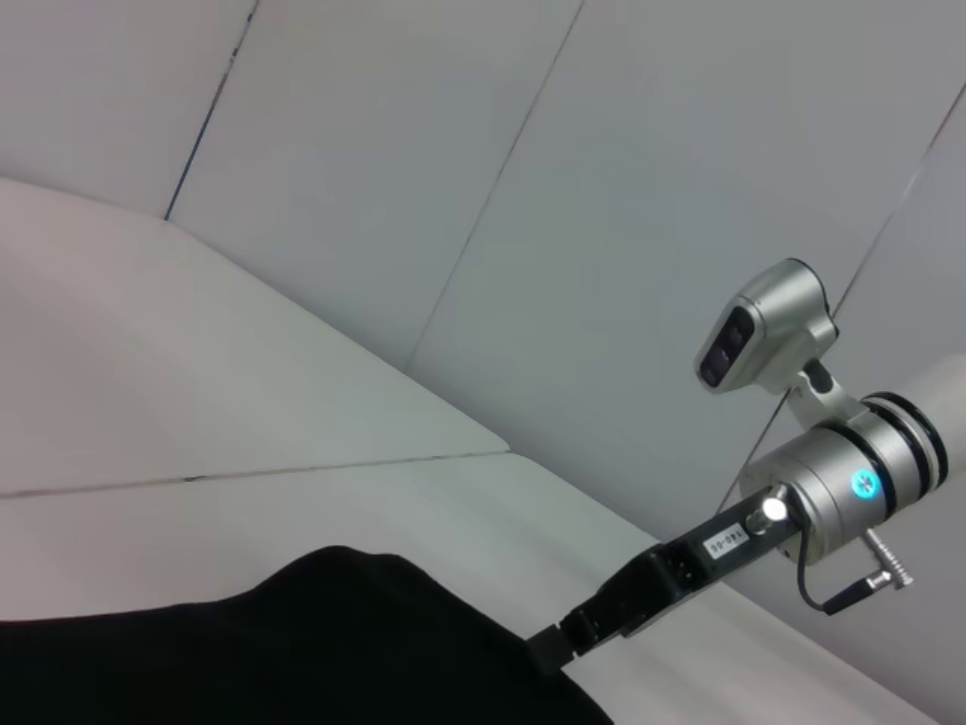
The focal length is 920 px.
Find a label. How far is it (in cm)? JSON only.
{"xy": [732, 536], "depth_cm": 45.7}
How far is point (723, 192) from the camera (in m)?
0.875
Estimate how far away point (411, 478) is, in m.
0.713
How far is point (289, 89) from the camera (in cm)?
105.1
